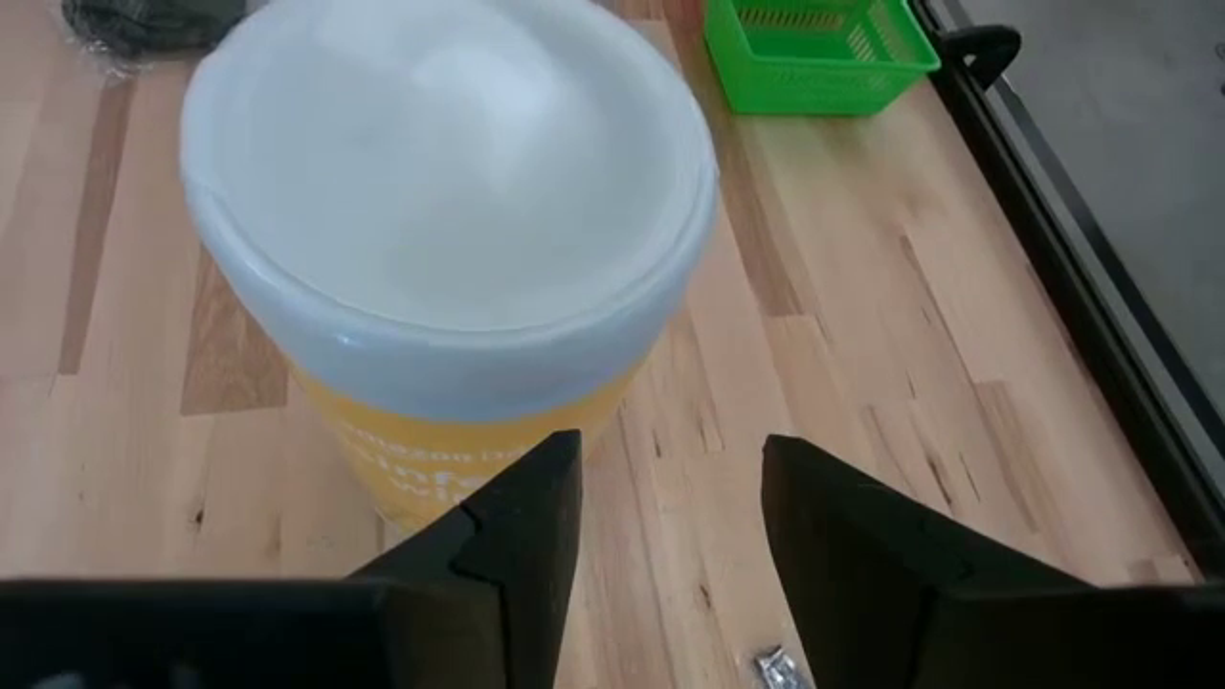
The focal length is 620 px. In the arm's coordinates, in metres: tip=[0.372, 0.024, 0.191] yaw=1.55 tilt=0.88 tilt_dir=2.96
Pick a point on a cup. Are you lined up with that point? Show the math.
Cup: at (448, 165)
Spot straight below the gripper: (553, 598)
Error right in the picture: about -0.046 m
Error up in the picture: about 0.053 m
Picture right, in the arm's axes = (cos(yaw), sin(yaw)) = (cos(1.55), sin(1.55)) = (0.021, 1.000)
Picture up, in the arm's axes = (-sin(yaw), cos(yaw)) = (-1.000, 0.021)
Move = error right * picture right + error up * picture up = -0.046 * (0.021, 1.000) + 0.053 * (-1.000, 0.021) = (-0.054, -0.045) m
New position = tip + move = (0.372, 0.024) + (-0.054, -0.045) = (0.318, -0.021) m
Distance to move = sqrt((-0.054)^2 + (-0.045)^2) = 0.070 m
Lined up (within 0.02 m)? 0.070 >= 0.02, so no
